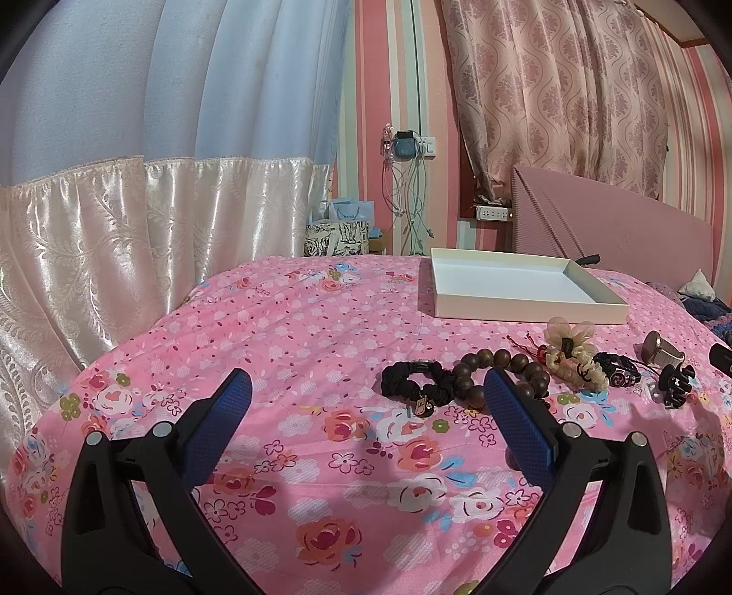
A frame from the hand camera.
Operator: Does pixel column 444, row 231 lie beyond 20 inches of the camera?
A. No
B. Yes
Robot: B
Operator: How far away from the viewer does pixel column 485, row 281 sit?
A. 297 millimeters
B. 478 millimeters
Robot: B
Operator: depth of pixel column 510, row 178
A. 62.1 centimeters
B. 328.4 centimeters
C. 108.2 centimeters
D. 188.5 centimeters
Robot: C
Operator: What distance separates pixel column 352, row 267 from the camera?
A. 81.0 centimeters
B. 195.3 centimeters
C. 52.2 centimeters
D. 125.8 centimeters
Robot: C
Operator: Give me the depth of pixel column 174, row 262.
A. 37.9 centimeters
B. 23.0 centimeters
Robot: A
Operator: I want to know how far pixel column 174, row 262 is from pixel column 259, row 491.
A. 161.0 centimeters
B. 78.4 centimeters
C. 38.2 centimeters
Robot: C
